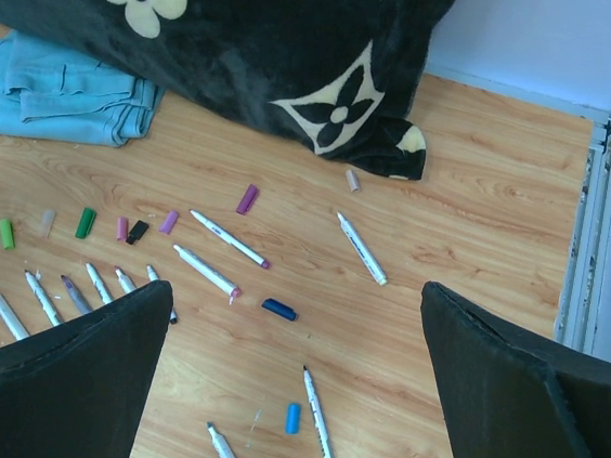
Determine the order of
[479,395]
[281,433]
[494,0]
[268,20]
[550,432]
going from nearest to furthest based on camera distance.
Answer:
[550,432], [479,395], [268,20], [281,433], [494,0]

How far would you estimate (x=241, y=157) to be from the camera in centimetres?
59.2

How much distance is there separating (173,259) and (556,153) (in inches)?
21.10

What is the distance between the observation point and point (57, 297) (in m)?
0.527

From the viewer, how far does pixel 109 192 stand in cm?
58.0

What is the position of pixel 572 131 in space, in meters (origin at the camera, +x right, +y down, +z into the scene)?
(0.377, -0.138, 0.586)

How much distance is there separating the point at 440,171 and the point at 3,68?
0.652m

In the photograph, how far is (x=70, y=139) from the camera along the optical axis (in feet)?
1.965

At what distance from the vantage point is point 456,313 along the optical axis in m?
0.115

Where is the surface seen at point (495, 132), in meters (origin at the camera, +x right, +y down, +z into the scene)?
(0.269, -0.136, 0.591)

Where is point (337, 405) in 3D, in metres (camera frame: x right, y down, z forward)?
(0.036, 0.199, 0.468)

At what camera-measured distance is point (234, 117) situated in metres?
0.576

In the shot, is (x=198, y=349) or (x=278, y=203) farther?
(x=278, y=203)

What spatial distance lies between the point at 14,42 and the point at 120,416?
73.8 centimetres

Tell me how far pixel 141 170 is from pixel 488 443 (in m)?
0.580

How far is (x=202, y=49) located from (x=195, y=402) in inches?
15.69

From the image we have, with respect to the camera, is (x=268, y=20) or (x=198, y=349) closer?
(x=268, y=20)

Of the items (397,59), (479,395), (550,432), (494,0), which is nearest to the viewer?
(550,432)

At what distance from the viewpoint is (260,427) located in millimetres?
462

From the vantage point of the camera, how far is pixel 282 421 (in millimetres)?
464

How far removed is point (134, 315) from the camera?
4.76 inches

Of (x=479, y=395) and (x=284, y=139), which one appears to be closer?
(x=479, y=395)

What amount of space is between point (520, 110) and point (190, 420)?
0.600 meters
